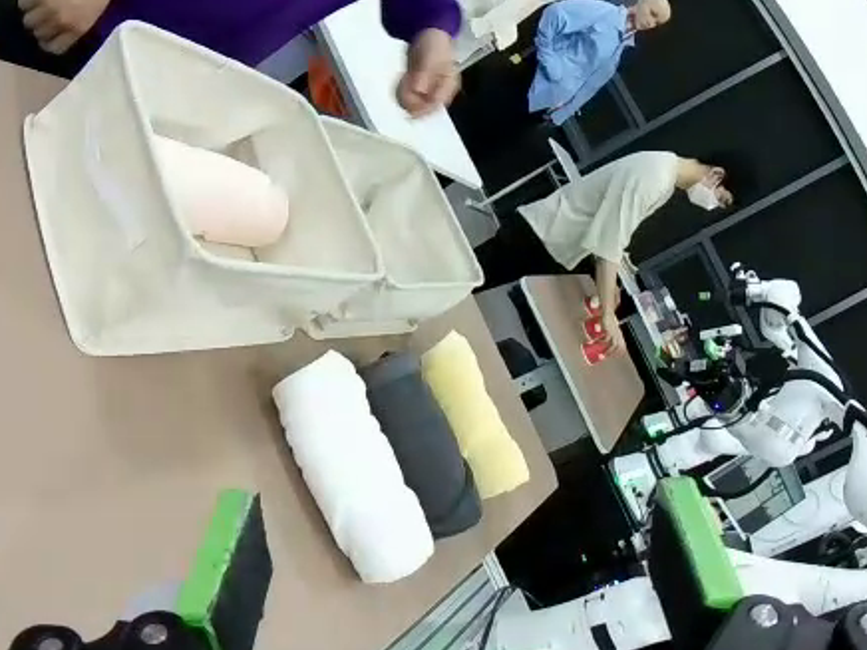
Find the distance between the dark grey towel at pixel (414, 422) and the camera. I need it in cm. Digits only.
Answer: 75.3
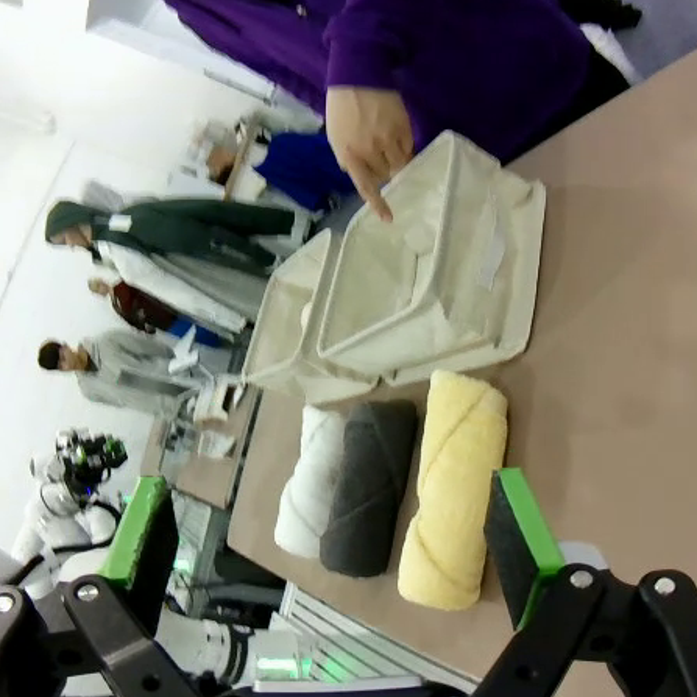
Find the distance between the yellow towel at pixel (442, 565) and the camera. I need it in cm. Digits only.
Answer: 46.4
